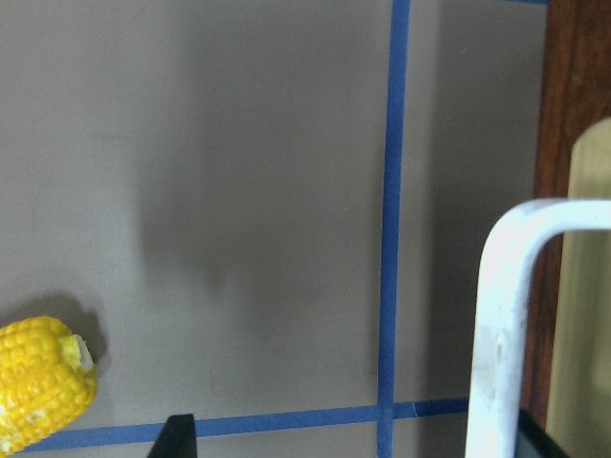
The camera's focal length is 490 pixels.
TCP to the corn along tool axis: 0.042m
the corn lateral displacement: 0.127m to the left
